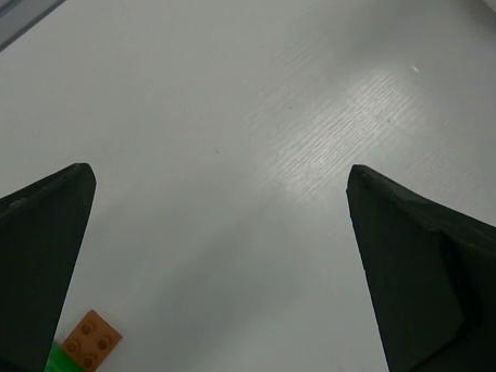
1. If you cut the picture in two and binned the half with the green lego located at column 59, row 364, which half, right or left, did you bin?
Left
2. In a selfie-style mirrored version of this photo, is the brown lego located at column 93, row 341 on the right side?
Yes
